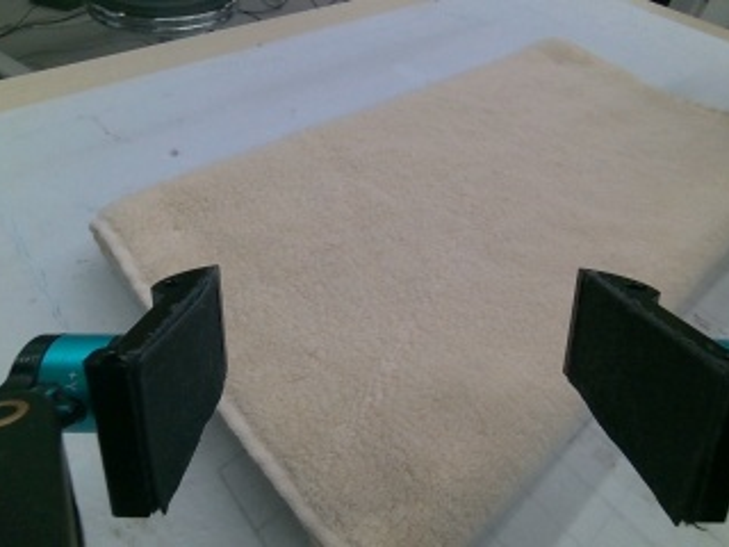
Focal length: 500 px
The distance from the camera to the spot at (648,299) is 8.5 centimetres.
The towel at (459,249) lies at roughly 21.3 centimetres from the camera.
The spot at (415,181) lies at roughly 24.2 centimetres from the camera.
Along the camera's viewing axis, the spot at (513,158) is 26.5 centimetres out.
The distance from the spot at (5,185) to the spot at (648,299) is 28.7 centimetres.
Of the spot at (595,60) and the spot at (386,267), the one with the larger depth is the spot at (595,60).
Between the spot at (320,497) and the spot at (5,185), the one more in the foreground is the spot at (320,497).
